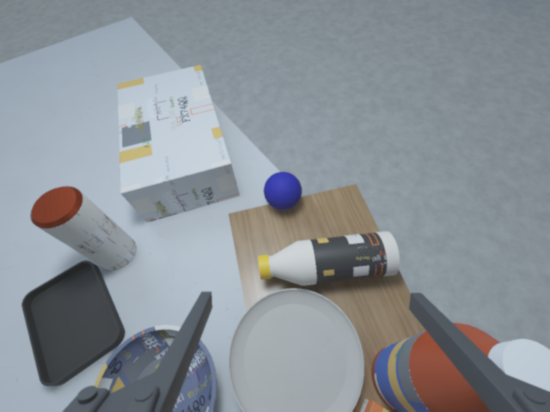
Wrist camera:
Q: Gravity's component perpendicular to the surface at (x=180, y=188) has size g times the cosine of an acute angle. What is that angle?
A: 90 deg
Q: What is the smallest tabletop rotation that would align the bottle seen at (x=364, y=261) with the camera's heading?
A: 89 deg
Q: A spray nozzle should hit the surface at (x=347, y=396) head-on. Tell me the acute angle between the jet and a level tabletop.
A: 61 deg
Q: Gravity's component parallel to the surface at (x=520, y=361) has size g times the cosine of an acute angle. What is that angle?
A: 90 deg
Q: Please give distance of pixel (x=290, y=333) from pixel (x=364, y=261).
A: 12 centimetres
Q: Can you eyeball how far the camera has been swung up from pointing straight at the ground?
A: 32 deg
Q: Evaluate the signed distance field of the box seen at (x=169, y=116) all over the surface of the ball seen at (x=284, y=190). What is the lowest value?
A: 4 centimetres
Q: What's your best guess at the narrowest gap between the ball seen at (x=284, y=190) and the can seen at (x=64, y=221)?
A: 20 centimetres
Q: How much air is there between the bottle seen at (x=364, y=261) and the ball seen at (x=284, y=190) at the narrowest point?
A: 6 centimetres
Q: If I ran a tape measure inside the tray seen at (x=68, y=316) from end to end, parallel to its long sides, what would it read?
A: 12 centimetres
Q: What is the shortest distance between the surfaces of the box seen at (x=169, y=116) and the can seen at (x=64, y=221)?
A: 3 centimetres
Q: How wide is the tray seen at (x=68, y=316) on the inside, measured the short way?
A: 9 centimetres
